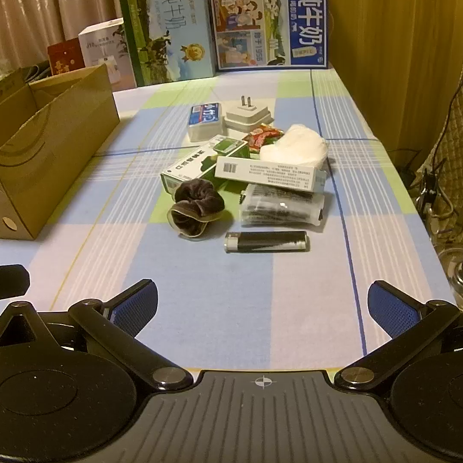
The green box at (199,166) or the dark scrunchie: which one is farther away from the camera?
the green box
Which is nearer in depth, the desk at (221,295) or the white box at (268,173)?
the desk
How much distance separates the camera from the white tissue wad?
0.406 meters
Let me know the depth of the lighter.
0.317 meters
